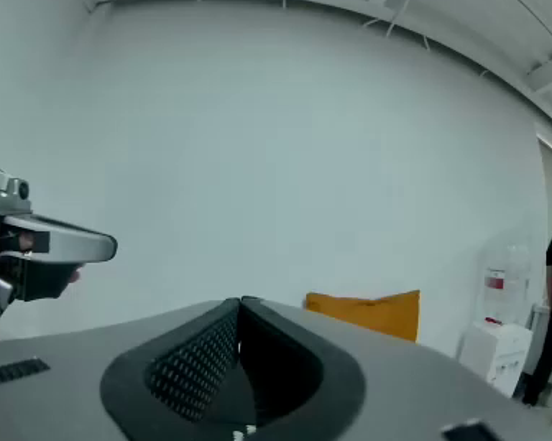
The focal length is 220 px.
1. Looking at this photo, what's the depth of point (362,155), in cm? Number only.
113.5
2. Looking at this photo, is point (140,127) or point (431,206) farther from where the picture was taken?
point (431,206)
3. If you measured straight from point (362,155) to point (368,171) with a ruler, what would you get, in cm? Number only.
9.2
